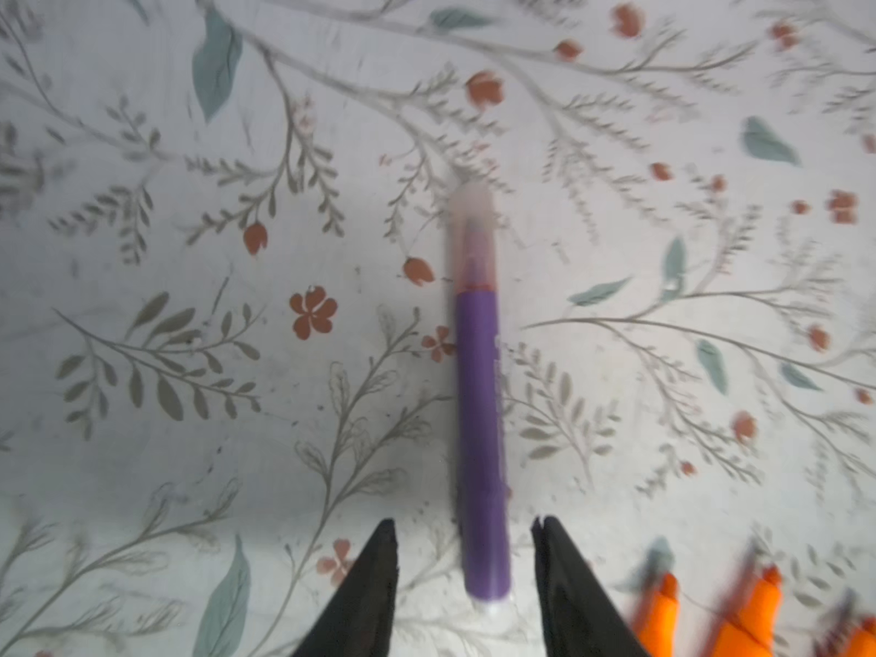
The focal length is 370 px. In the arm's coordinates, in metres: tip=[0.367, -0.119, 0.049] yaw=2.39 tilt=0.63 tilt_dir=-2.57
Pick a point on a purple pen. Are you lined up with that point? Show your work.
Purple pen: pixel (482, 461)
Where the gripper would land if it went straight down: (449, 497)
Offset right in the image ≈ 0.010 m
Offset up in the image ≈ 0.013 m
Image right, in the arm's axes = (cos(yaw), sin(yaw)) = (cos(2.39), sin(2.39)) = (-0.731, 0.683)
Image up, in the arm's axes = (-sin(yaw), cos(yaw)) = (-0.683, -0.731)
Move = offset right × image right + offset up × image up = 0.010 × (-0.731, 0.683) + 0.013 × (-0.683, -0.731) = (-0.016, -0.003) m
New position = tip + move = (0.367, -0.119) + (-0.016, -0.003) = (0.351, -0.122) m
Length of the move = √((-0.016)² + (-0.003)²) = 0.016 m
Lined up (within 0.02 m)? 0.016 < 0.02, so yes
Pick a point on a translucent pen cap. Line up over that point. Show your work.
Translucent pen cap: pixel (471, 208)
Where the gripper would land if it went straight down: (449, 497)
Offset right in the image ≈ 0.008 m
Offset up in the image ≈ 0.098 m
Image right, in the arm's axes = (cos(yaw), sin(yaw)) = (cos(2.39), sin(2.39)) = (-0.731, 0.683)
Image up, in the arm's axes = (-sin(yaw), cos(yaw)) = (-0.683, -0.731)
Move = offset right × image right + offset up × image up = 0.008 × (-0.731, 0.683) + 0.098 × (-0.683, -0.731) = (-0.073, -0.066) m
New position = tip + move = (0.367, -0.119) + (-0.073, -0.066) = (0.294, -0.185) m
Length of the move = √((-0.073)² + (-0.066)²) = 0.098 m
Lined up already (within 0.02 m)? 0.098 ≥ 0.02, so no
